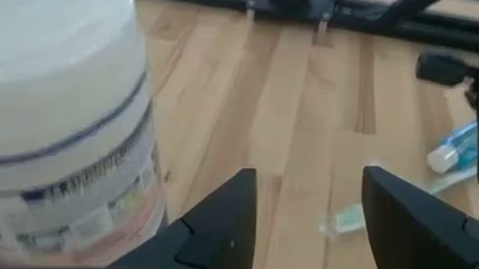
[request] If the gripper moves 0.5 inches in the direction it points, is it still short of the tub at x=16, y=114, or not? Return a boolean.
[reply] True
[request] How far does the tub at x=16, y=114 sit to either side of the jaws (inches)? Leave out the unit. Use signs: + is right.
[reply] -4
